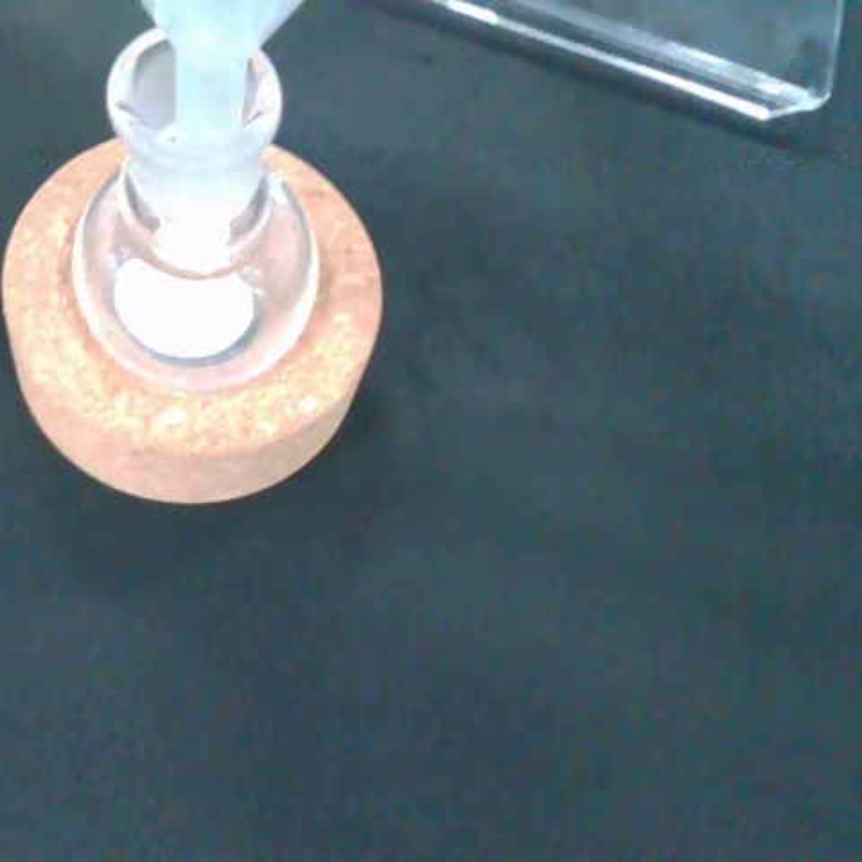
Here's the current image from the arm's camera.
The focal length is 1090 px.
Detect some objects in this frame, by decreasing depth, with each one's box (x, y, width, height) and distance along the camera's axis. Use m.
clear plastic tray: [359, 0, 485, 122]; 0.314 m
clear glass flask: [74, 29, 246, 361]; 0.215 m
round cork ring: [2, 140, 381, 363]; 0.214 m

